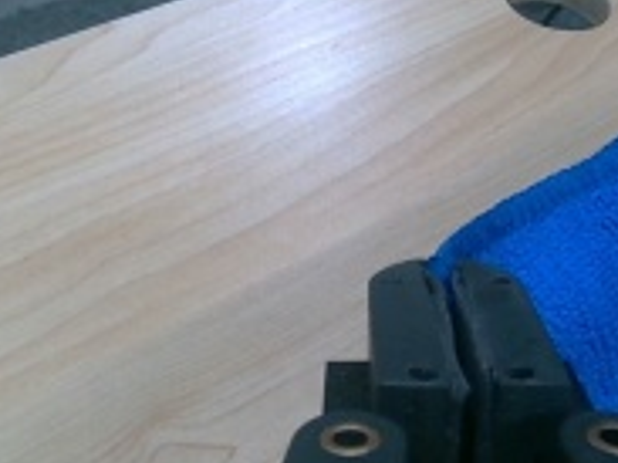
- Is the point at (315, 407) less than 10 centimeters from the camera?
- No
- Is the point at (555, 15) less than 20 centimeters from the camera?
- No
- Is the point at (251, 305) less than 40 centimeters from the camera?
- Yes
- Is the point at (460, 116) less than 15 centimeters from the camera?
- No
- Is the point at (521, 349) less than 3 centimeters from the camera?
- No
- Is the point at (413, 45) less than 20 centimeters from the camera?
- No
